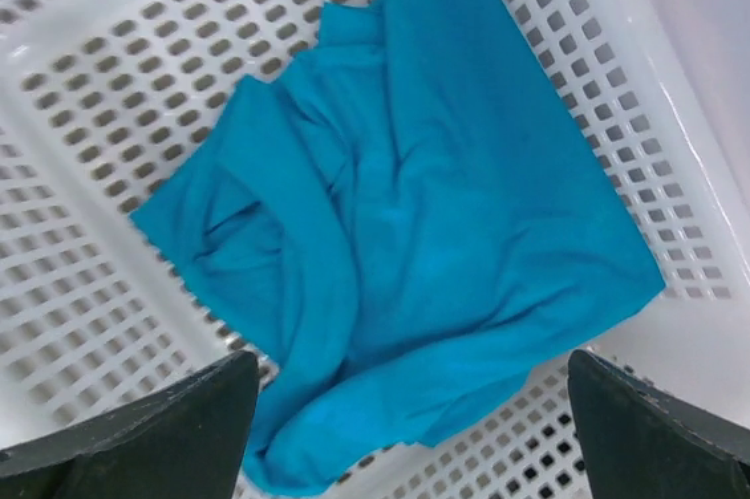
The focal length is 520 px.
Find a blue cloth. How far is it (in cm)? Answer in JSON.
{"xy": [396, 213], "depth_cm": 25.4}
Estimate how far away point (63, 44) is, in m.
0.228
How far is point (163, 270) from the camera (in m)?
0.254
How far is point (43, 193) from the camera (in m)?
0.223
